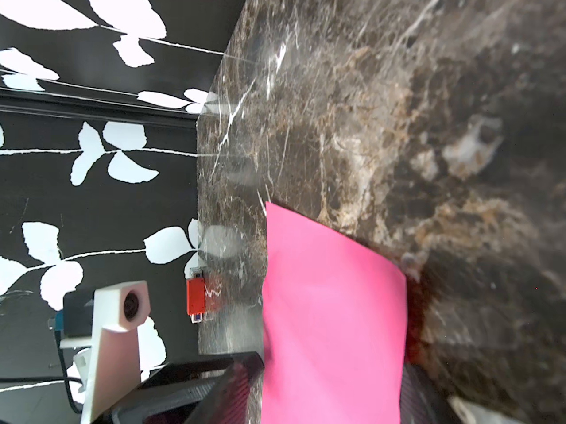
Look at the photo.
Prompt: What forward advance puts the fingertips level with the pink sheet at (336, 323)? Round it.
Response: Estimated 4 cm.

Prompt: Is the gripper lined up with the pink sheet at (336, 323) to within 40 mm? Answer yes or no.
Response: yes

